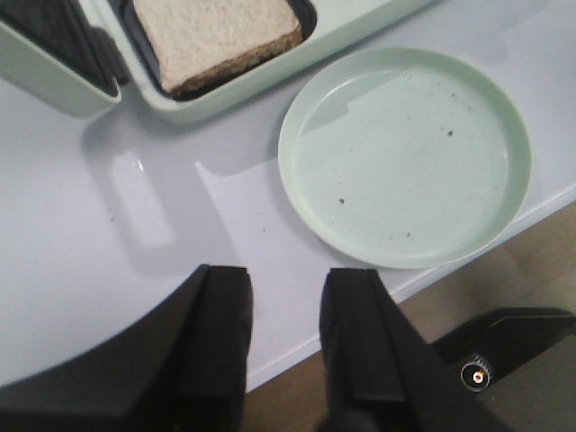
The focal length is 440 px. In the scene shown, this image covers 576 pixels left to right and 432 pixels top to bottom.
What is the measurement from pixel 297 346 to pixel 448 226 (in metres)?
0.141

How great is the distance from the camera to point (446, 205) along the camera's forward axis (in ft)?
1.086

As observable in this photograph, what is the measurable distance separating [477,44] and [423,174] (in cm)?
12.9

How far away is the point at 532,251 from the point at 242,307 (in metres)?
1.113

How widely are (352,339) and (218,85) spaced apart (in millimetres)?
278

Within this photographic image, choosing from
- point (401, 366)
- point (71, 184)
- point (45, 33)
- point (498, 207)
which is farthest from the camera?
point (71, 184)

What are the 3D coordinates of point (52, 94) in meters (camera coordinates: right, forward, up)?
(-0.132, 0.248, 0.056)

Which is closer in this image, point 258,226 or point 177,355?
point 177,355

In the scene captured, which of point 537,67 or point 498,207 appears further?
point 537,67

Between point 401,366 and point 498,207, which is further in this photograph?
point 498,207

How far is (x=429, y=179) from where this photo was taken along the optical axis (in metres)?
0.339

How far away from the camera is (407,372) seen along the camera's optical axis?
0.248ft

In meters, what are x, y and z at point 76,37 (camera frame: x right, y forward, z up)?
(-0.139, 0.291, 0.104)

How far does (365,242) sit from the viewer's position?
0.330 metres

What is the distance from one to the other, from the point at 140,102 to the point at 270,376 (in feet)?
0.846

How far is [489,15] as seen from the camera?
1.259 feet

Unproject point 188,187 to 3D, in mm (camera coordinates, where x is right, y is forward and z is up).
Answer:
(-83, 367, 7)

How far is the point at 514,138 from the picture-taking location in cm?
33.3

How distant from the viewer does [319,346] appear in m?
0.321

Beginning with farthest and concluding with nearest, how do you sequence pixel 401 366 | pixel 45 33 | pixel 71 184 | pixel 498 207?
pixel 71 184, pixel 498 207, pixel 45 33, pixel 401 366

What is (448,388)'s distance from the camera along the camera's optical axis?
0.236 ft

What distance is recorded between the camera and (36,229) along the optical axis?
370 millimetres

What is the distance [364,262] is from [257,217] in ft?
0.295
